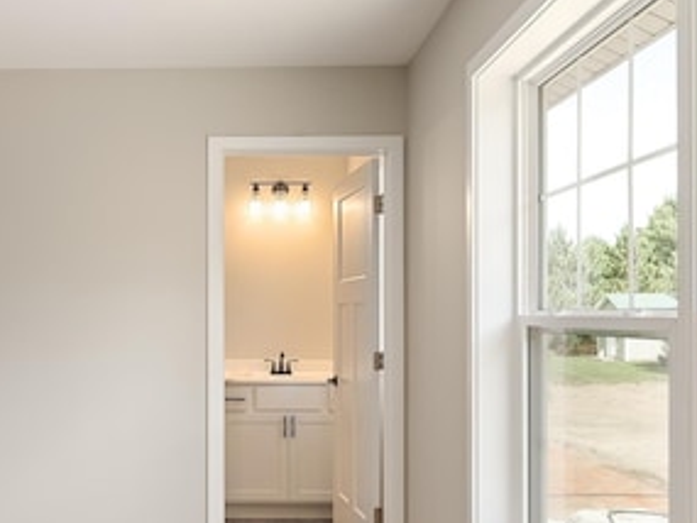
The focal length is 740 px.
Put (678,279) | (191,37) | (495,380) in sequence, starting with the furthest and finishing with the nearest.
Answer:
(191,37)
(495,380)
(678,279)

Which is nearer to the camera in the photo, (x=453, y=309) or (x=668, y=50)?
(x=668, y=50)

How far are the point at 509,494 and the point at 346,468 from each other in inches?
62.7

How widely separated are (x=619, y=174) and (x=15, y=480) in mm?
2724

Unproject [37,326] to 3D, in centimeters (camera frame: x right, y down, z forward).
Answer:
(-142, 30, 318)

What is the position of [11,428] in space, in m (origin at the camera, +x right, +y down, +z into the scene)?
(-1.54, 0.76, 3.13)

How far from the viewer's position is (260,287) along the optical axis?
17.0ft

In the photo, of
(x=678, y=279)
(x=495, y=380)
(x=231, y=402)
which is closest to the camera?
(x=678, y=279)

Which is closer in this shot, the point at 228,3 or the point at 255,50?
the point at 228,3

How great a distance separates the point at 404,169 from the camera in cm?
347

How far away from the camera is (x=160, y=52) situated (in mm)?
3143

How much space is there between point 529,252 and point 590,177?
41 cm

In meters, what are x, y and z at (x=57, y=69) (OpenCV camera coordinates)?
(-1.34, -0.88, 3.27)

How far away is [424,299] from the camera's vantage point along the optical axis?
3144 mm

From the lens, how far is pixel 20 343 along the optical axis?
3.17 metres

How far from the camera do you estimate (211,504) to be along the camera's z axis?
127 inches

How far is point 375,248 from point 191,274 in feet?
2.82

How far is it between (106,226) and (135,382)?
73cm

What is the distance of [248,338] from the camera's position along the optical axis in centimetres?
515

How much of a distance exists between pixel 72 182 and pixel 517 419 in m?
2.14

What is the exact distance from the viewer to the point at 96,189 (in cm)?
326

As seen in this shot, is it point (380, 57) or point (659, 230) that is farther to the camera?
point (380, 57)

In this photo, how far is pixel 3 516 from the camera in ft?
10.2
